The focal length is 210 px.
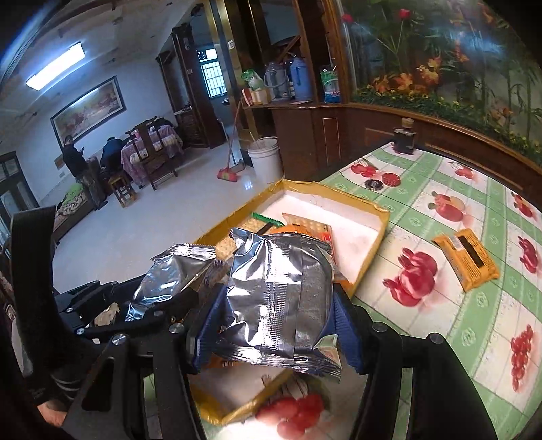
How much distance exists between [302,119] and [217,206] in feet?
3.518

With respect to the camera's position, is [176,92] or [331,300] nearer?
[331,300]

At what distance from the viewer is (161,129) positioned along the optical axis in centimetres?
255.7

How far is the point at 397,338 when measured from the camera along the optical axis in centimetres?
6.3

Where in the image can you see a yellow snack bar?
(465,259)

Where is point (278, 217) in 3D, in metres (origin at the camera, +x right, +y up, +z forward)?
(0.003, 0.025, 0.323)

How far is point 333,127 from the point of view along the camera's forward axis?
1.266 metres

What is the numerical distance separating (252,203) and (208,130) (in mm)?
3632

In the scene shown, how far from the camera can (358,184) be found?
367 millimetres

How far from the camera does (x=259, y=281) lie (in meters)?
0.106

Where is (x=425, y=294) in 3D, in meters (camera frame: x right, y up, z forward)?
(0.171, -0.071, 0.187)

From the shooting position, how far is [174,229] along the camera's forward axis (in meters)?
1.756

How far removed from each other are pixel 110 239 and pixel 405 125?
2823 mm

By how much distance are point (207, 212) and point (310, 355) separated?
6.185 ft

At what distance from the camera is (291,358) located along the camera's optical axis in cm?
8.6

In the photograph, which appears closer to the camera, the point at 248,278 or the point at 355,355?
the point at 355,355

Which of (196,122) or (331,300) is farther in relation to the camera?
(196,122)

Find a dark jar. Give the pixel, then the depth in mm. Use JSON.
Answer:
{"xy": [404, 139], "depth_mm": 421}

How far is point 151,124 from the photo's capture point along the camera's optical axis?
2.308m
